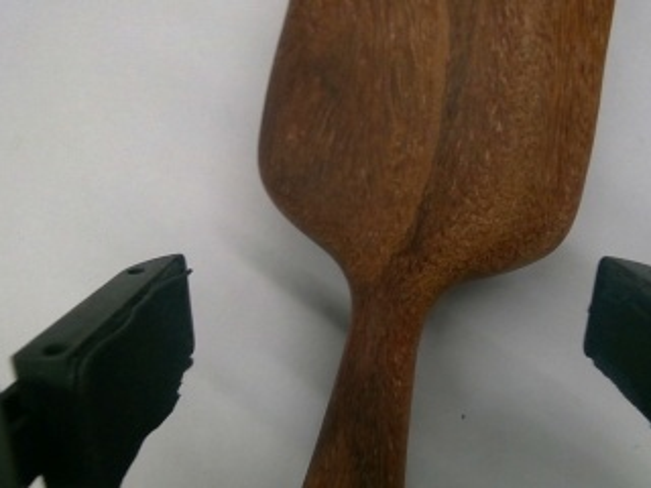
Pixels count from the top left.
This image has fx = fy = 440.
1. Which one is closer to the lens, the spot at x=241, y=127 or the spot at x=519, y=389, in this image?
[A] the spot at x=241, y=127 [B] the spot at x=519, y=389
B
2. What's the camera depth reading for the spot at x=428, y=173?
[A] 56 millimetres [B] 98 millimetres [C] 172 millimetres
B
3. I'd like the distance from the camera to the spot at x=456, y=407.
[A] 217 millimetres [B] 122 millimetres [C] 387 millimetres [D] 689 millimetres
B
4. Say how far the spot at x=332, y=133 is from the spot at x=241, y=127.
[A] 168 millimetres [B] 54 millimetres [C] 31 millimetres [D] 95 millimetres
B
